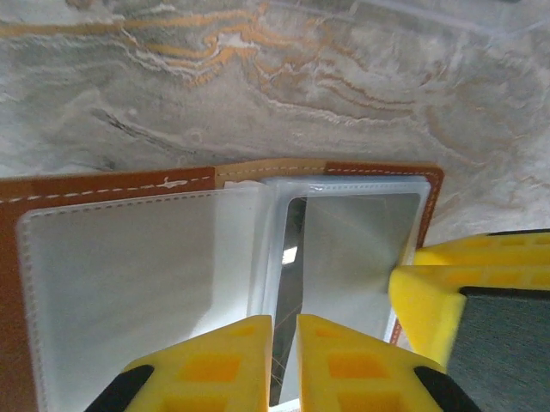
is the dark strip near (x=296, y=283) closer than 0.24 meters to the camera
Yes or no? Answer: Yes.
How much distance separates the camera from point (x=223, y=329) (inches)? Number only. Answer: 3.1
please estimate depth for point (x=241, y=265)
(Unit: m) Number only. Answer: 0.102
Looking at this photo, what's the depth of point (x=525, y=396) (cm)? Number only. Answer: 9.0
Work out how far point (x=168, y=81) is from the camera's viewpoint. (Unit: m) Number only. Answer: 0.085
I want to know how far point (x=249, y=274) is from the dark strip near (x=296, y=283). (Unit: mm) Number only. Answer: 17
